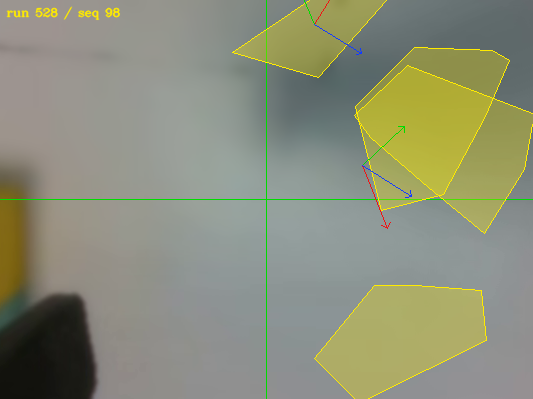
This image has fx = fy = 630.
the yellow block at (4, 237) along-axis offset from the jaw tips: 0.10 m
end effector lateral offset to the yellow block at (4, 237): 0.11 m to the left
